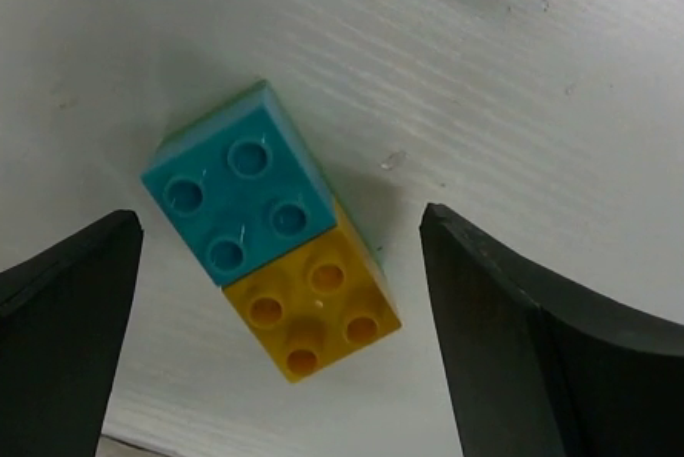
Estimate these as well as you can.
Find: distance between gripper tips and the cyan lego at (x=237, y=191). I need it in centimetres. Just the number.
Answer:
2.1
how far left-right is the yellow lego at (x=322, y=306) relative to the hand
I need it in centimetres.
Answer:
1.0 right
